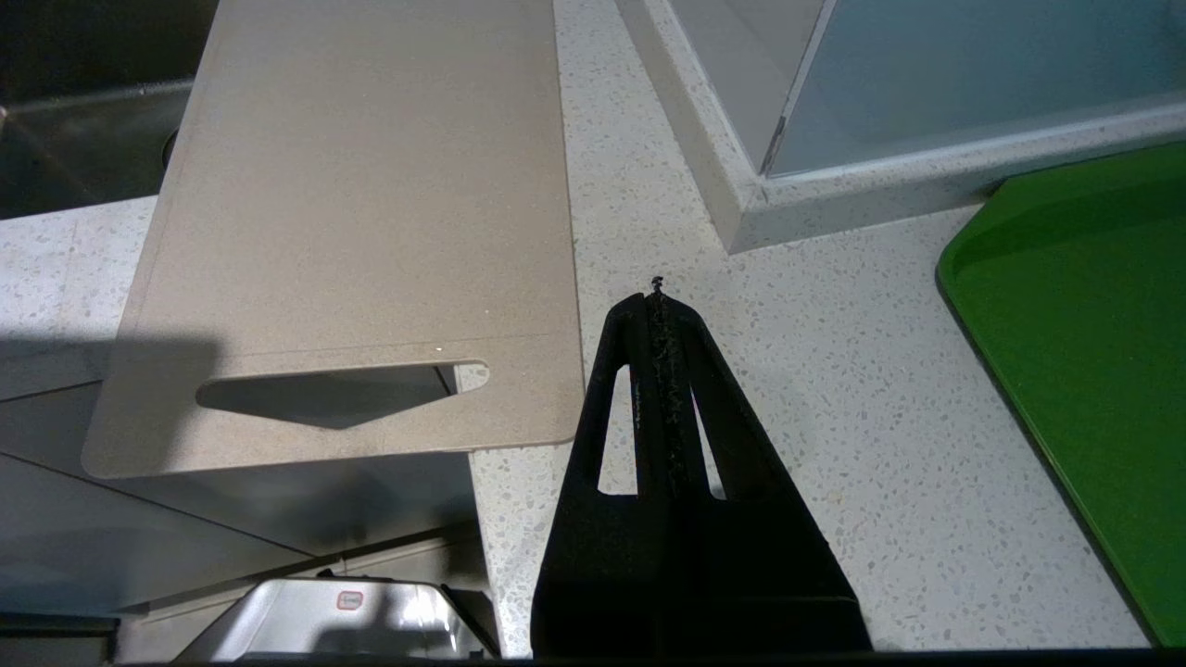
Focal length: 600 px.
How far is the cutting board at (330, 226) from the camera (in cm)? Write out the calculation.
Actual span ≈ 26.4 cm
Edge pixels: (146, 241), (568, 207)
Apparent span = √((568 − 146)² + (241 − 207)²) = 423 px
Depth = focal length × actual span ÷ apparent span = 600 × 26.4 ÷ 423 = 37.4 cm
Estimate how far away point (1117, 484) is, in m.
0.296
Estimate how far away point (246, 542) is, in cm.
76.6
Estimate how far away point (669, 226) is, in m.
0.374
